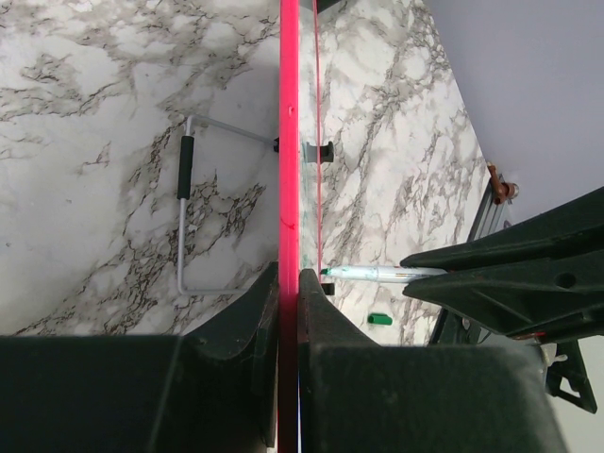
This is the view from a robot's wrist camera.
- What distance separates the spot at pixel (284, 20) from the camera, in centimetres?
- about 12.3 cm
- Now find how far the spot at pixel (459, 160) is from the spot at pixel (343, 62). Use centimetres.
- about 36.2 cm
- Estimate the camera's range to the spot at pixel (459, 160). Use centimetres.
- about 72.6 cm
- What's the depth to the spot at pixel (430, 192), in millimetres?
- about 630 mm
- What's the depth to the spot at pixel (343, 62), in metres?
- about 0.483 m
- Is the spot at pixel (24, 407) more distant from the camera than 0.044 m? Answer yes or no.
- no
